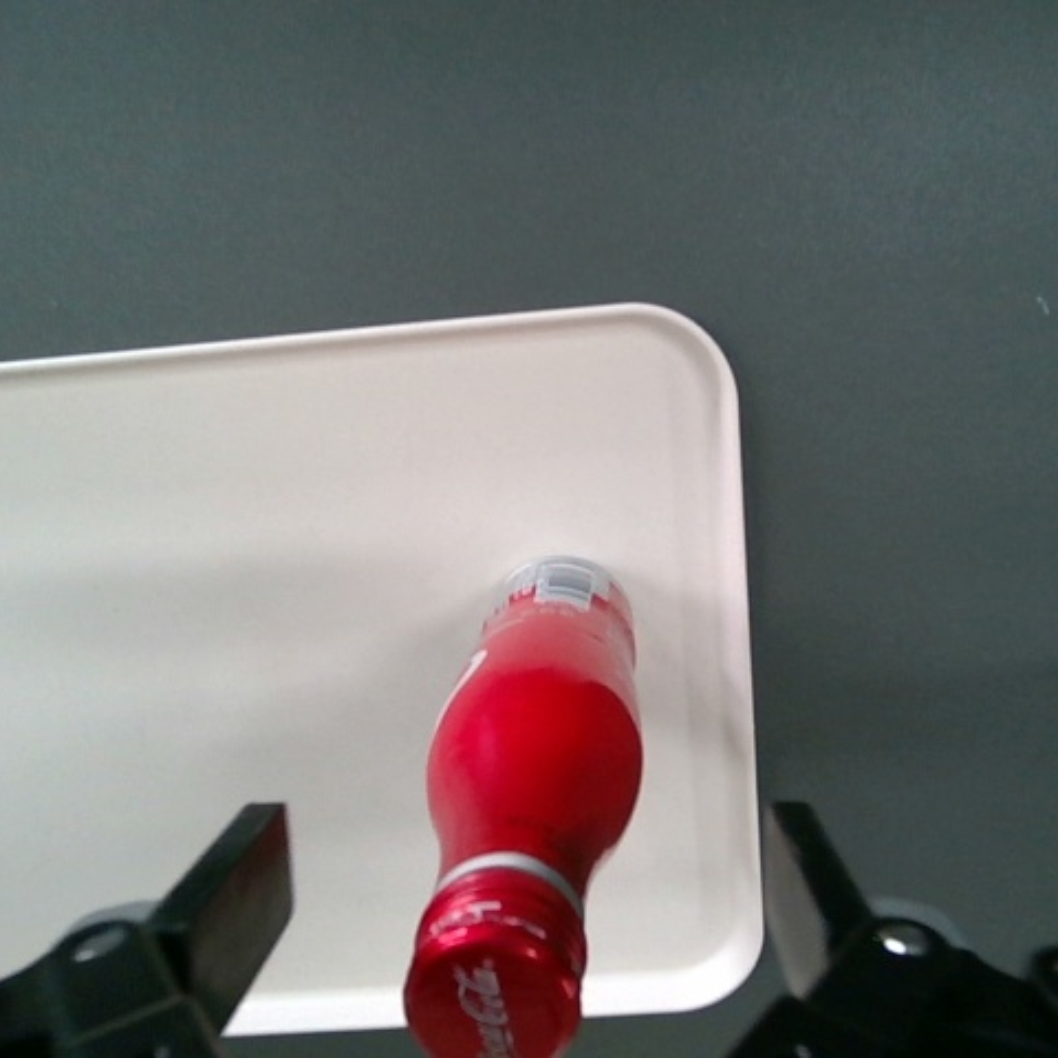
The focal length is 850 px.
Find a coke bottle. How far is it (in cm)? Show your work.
Position in the image: (536, 761)
Edges: (428, 800), (629, 821)
Size in the image = √((629 - 428)² + (821 - 800)²) = 202 px
Real size ≈ 4.1 cm
Distance from the camera = focal length × real size / size in the image = 850 × 4.1 / 202 = 17.3 cm
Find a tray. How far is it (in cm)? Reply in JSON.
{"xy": [190, 554], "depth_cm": 30.5}
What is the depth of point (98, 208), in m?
0.28
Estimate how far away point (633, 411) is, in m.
0.29
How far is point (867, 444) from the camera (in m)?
0.29
